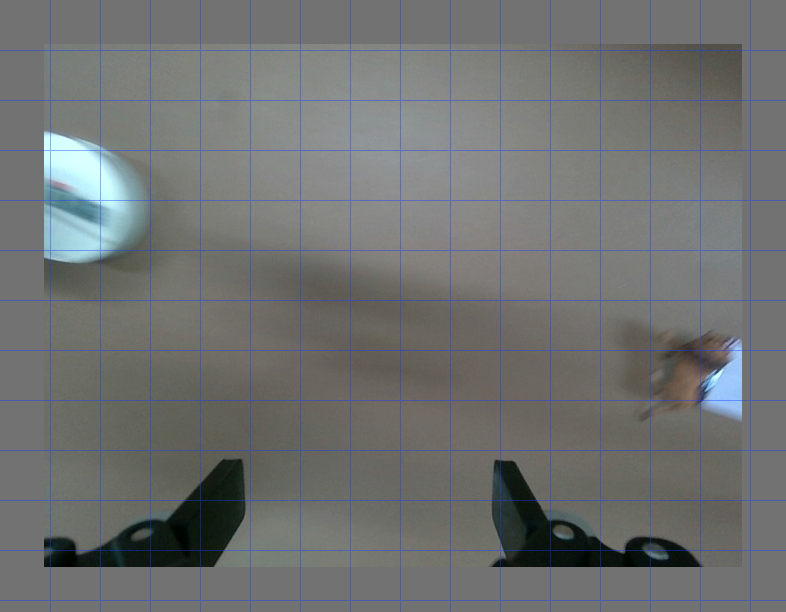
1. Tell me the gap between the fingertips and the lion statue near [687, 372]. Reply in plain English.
My estimate: 44.0 cm.
